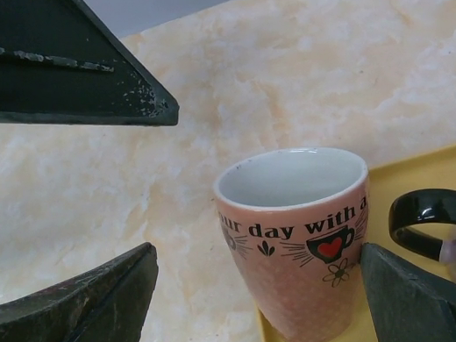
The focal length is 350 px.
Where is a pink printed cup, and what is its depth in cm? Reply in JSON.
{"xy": [273, 200], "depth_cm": 17.6}
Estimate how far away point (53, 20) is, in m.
0.13
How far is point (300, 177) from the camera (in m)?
0.18
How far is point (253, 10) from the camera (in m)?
0.33
